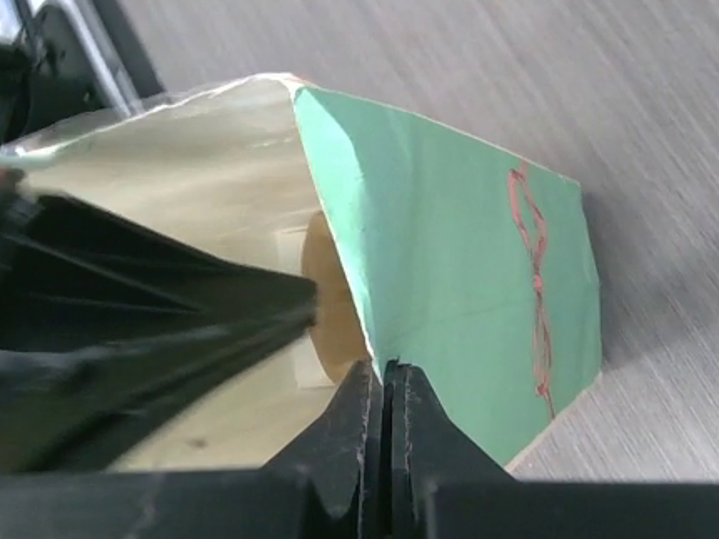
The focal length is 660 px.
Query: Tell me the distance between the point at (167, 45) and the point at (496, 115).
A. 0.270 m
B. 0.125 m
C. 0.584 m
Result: A
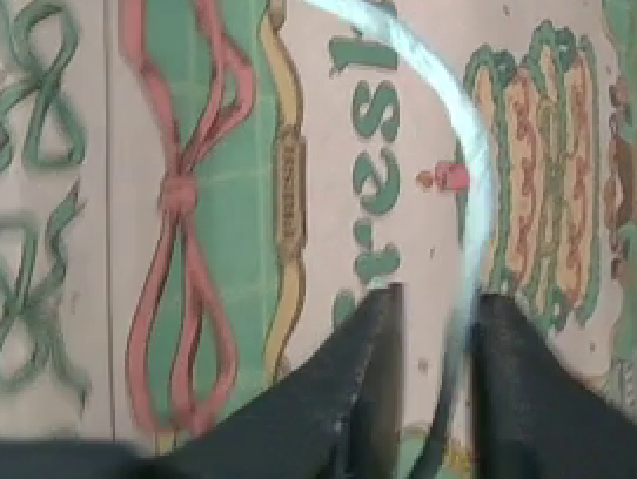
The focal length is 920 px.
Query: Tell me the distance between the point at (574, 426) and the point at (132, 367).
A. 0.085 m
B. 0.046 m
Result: A
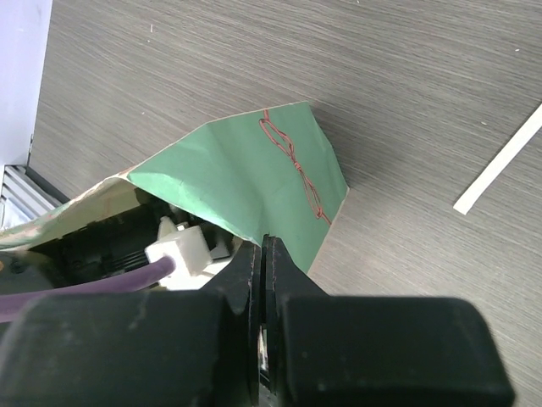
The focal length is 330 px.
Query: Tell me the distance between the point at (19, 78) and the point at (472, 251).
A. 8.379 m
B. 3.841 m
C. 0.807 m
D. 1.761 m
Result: C
